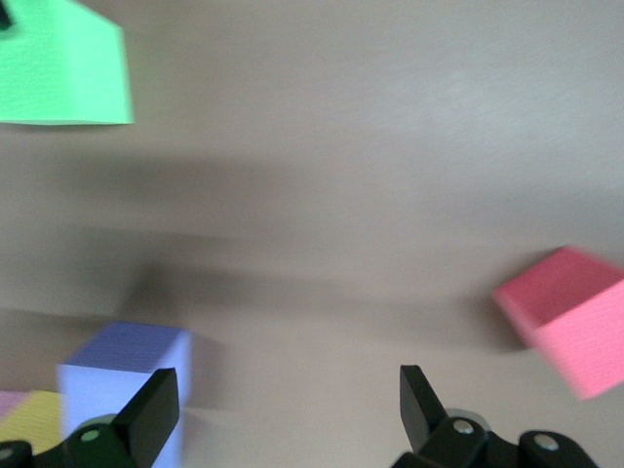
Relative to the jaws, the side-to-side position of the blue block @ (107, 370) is 11 centimetres to the left.
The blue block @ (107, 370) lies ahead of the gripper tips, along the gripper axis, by 6 centimetres.
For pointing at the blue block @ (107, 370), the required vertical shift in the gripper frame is down.
